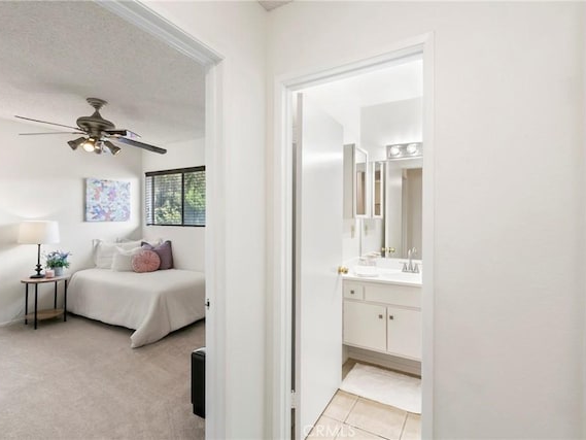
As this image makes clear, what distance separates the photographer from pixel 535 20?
1060mm

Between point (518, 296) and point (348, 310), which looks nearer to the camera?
point (518, 296)

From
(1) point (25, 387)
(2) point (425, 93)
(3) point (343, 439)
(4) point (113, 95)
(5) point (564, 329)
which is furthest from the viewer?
(4) point (113, 95)

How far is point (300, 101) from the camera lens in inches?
69.1

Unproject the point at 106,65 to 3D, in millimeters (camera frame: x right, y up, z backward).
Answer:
(-1404, 1165, -2340)

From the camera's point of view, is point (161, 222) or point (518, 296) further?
point (161, 222)

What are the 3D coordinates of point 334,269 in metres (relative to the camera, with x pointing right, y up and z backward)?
(0.30, -0.36, -2.20)

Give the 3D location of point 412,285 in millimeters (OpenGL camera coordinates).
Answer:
(918, -505, -2323)

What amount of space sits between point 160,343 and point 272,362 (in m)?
2.12

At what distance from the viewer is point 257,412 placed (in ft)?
5.35

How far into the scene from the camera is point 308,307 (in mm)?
1838

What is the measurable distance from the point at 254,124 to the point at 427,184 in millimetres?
910

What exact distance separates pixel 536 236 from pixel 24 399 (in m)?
3.28

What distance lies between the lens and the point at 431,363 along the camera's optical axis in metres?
1.24

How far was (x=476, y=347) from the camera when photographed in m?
1.16

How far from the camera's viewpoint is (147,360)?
2860 mm

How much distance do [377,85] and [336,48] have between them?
1.02 m

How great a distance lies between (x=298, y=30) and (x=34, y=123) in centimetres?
406

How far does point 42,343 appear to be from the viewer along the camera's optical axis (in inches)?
129

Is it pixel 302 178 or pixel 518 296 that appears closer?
pixel 518 296

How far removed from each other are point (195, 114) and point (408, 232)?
2697 mm

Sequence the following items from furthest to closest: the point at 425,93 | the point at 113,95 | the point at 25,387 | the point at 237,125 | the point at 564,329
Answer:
the point at 113,95 → the point at 25,387 → the point at 237,125 → the point at 425,93 → the point at 564,329

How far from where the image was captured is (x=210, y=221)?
4.74 ft
